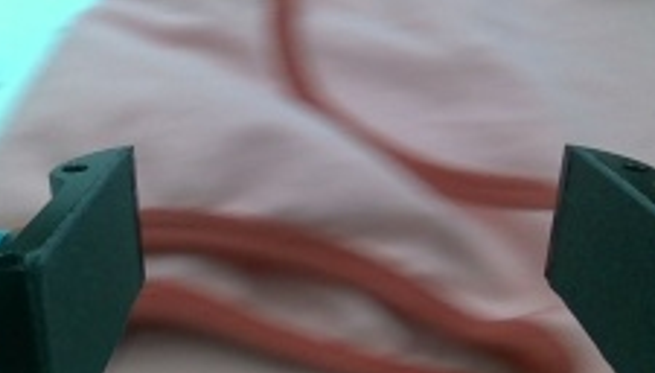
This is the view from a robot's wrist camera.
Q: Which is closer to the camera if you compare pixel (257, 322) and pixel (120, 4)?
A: pixel (257, 322)
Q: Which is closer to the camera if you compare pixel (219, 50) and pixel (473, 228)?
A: pixel (473, 228)
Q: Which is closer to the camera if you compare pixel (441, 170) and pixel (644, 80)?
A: pixel (441, 170)
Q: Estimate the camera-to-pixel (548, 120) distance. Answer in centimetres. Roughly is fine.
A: 19
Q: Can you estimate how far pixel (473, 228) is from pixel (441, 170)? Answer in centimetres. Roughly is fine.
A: 2
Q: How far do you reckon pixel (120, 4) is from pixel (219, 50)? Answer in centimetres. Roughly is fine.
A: 4
